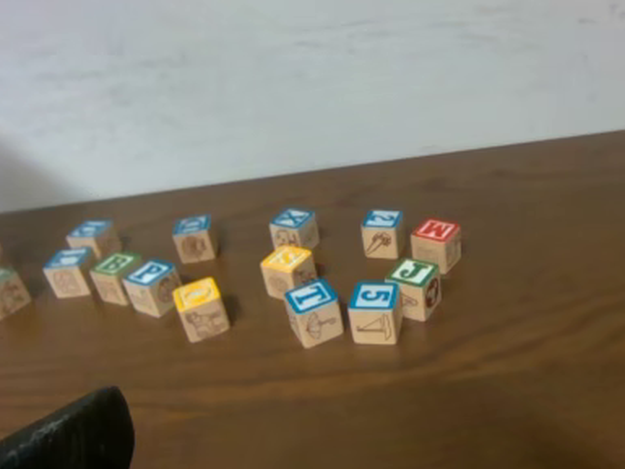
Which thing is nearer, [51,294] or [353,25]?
[51,294]

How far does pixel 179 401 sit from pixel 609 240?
1.139 ft

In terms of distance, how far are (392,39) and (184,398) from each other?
41.5 cm

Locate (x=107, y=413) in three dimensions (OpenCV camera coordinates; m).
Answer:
(-0.033, 0.029, 0.091)

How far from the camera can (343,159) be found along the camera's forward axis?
0.628 meters

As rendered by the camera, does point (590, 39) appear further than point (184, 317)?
Yes

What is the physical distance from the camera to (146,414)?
1.117 ft

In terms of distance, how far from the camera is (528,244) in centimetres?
42.3

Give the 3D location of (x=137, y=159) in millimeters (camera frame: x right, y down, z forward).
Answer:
(-196, -85, 634)

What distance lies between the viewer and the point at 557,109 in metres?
0.591

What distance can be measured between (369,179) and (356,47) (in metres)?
0.141

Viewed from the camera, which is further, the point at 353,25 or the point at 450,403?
the point at 353,25

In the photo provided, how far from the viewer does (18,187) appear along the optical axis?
65.4 centimetres

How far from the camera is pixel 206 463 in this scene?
299 mm

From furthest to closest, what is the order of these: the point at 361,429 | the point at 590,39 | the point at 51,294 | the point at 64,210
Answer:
the point at 64,210
the point at 590,39
the point at 51,294
the point at 361,429

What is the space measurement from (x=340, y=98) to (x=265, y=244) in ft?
0.661

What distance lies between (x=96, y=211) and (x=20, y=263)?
0.344 ft

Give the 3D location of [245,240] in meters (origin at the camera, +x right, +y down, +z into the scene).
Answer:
(-0.060, 0.006, 0.508)

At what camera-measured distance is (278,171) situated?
0.638m

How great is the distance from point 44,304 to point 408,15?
44.1 cm

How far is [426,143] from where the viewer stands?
2.019ft

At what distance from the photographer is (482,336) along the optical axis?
340 mm

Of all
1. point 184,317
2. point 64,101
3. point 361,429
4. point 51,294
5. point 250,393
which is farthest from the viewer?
point 64,101
